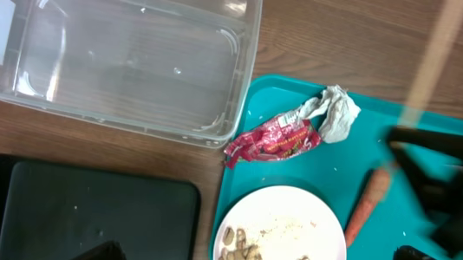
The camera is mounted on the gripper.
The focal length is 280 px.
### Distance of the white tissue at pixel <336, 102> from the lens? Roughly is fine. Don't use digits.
thirty-seven centimetres

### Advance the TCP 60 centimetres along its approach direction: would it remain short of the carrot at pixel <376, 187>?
nope

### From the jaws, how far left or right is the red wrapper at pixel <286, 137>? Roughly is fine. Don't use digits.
four centimetres right

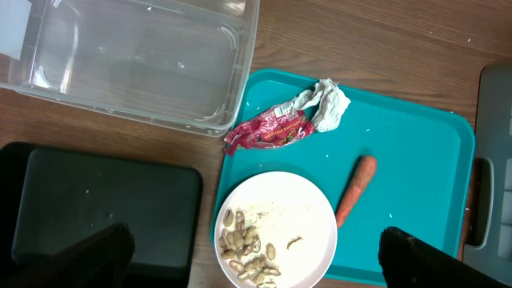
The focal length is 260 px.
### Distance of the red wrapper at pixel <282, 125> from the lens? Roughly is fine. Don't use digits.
forty centimetres

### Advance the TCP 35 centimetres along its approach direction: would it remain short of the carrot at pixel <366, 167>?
nope

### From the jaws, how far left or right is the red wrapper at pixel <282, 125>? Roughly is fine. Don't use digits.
four centimetres right

